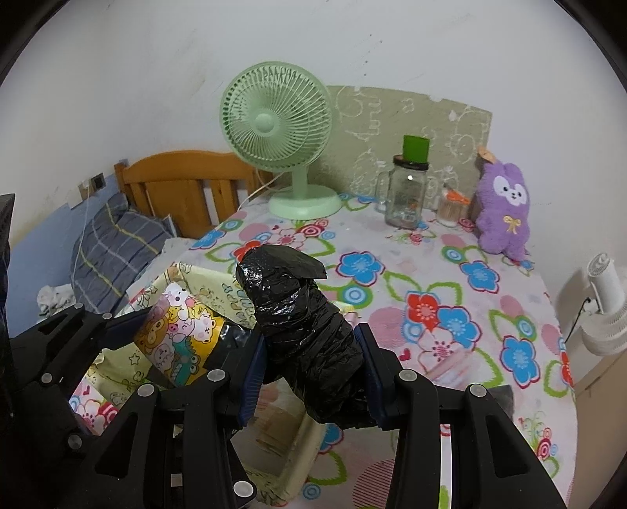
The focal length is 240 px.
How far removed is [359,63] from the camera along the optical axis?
0.389 m

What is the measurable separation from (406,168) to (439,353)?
31.7 cm

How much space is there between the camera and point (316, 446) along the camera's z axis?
0.382 ft

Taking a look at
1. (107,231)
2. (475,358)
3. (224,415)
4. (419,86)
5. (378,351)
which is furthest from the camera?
(107,231)

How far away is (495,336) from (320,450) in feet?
0.861

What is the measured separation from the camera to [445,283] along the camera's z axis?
334 millimetres

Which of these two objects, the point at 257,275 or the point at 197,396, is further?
the point at 257,275

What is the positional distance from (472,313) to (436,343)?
88mm

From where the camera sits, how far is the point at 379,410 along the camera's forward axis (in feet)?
0.218

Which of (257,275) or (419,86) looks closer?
(257,275)

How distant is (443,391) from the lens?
0.069m

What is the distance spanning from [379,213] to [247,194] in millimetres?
427

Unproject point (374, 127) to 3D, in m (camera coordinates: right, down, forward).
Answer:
(0.147, -0.330, 0.480)

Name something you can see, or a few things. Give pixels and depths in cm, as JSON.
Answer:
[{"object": "storage box", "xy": [298, 466], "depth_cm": 9.5}]

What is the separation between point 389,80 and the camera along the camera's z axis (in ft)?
1.295

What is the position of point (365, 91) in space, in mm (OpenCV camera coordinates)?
(123, -404, 432)

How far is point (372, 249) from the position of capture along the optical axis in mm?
409

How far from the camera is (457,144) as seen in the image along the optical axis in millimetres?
423
